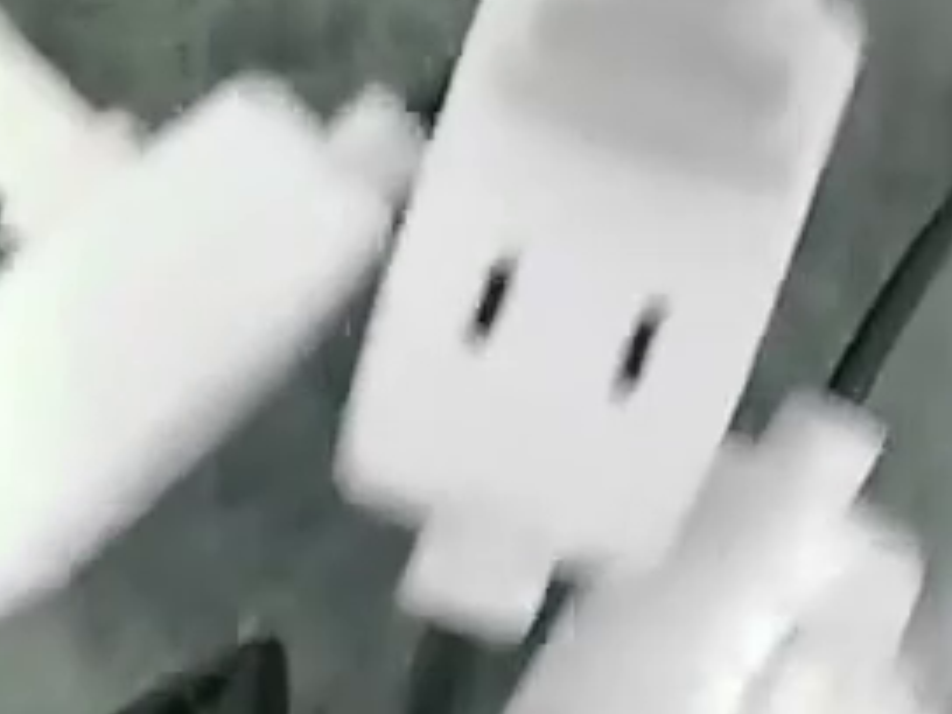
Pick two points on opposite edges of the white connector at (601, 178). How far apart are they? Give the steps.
True span ≈ 2.8 cm
Endpoints: (444, 123), (793, 247)
Span in the image = √((793 − 444)² + (247 − 123)²) = 370 px
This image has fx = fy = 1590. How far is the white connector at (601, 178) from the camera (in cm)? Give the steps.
Depth = focal length × true span / span in the image = 1590 × 2.8 / 370 = 12.0 cm
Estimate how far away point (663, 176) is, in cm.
11.7
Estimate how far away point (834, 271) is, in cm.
16.7
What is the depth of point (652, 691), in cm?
14.2
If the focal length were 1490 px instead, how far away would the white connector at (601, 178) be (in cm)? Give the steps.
Depth = focal length × true span / span in the image = 1490 × 2.8 / 370 = 11.3 cm
